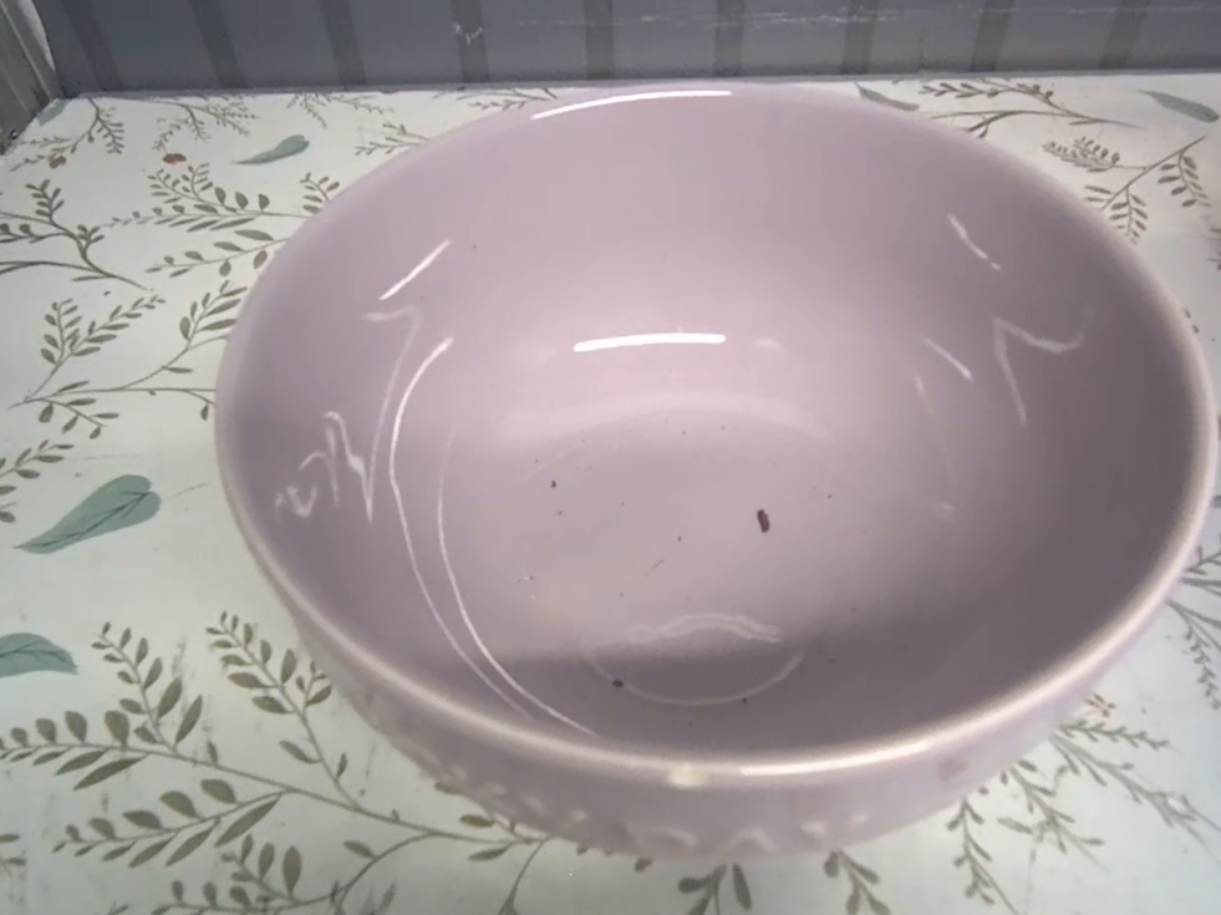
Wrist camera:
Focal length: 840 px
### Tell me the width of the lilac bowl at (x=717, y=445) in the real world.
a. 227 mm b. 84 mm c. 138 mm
c

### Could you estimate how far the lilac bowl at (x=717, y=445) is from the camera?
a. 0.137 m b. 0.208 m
b

